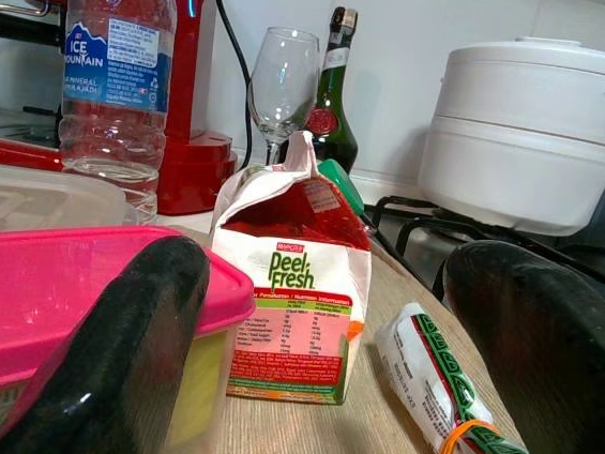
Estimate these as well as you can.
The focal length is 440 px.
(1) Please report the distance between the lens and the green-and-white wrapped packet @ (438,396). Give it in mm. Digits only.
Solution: 157
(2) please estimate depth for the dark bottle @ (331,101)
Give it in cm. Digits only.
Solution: 50.2
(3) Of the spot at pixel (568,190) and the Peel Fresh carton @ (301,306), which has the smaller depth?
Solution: Peel Fresh carton @ (301,306)
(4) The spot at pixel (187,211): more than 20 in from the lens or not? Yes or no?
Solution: no
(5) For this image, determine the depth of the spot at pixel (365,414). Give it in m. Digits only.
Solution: 0.174
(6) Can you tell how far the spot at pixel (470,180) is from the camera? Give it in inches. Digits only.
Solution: 16.9
